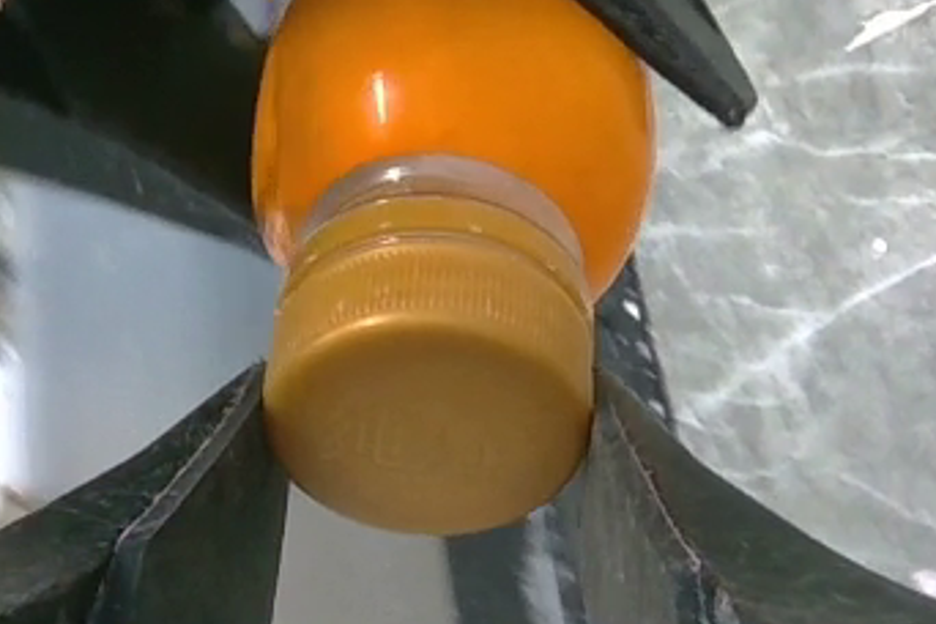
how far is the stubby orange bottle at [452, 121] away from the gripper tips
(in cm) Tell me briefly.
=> 3.8 cm, roughly.
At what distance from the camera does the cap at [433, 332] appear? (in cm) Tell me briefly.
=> 11.6 cm from the camera.
